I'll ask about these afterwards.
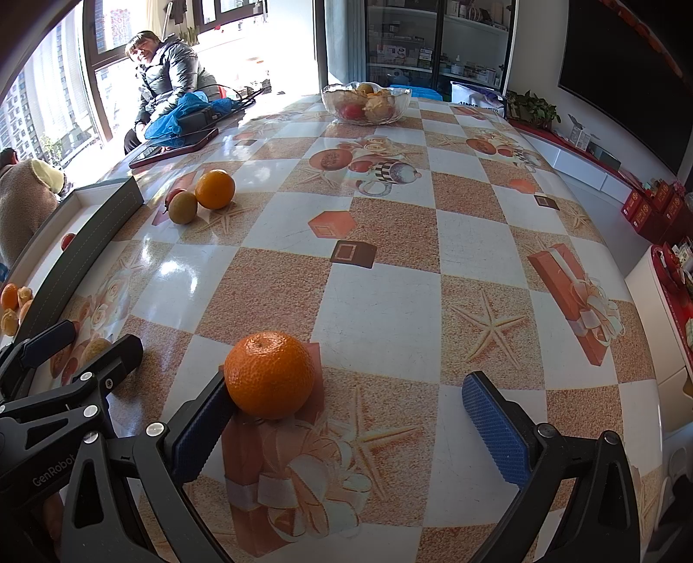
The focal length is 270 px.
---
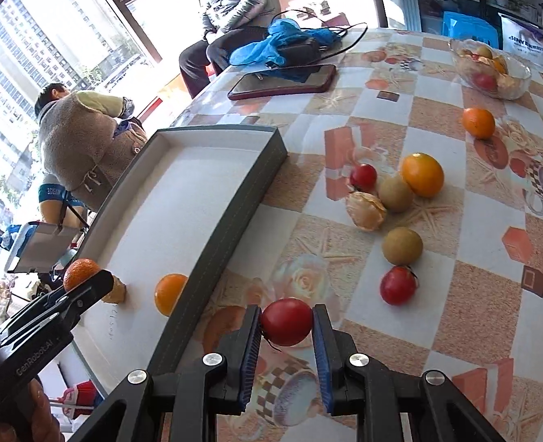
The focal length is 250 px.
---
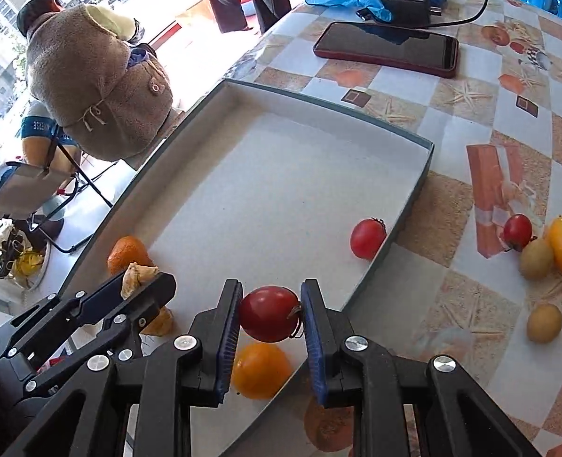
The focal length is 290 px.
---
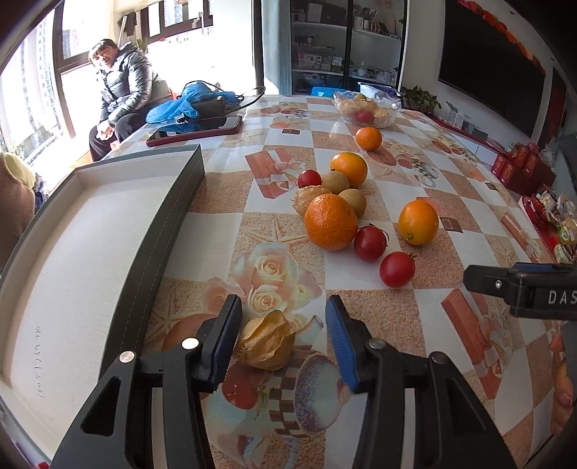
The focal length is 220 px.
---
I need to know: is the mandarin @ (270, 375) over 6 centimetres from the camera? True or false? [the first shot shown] true
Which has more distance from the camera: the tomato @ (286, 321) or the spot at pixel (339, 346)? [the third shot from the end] the tomato @ (286, 321)
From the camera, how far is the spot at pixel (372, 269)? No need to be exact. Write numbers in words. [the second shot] sixteen centimetres
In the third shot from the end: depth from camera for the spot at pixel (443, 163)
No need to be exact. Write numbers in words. eighteen centimetres
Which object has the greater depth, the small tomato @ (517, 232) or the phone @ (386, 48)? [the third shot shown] the phone
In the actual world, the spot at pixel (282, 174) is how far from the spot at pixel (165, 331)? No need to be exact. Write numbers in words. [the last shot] eighteen centimetres
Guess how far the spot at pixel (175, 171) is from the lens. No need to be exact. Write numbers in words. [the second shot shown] thirty centimetres
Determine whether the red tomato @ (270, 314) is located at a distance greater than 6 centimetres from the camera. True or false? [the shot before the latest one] true
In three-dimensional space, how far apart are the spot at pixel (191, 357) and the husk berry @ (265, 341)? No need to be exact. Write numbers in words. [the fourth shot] four centimetres
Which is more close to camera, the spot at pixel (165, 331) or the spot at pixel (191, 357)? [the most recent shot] the spot at pixel (191, 357)
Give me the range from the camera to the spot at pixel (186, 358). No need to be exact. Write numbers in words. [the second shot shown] seventeen centimetres
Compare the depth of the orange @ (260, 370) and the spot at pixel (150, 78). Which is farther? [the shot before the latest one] the spot at pixel (150, 78)
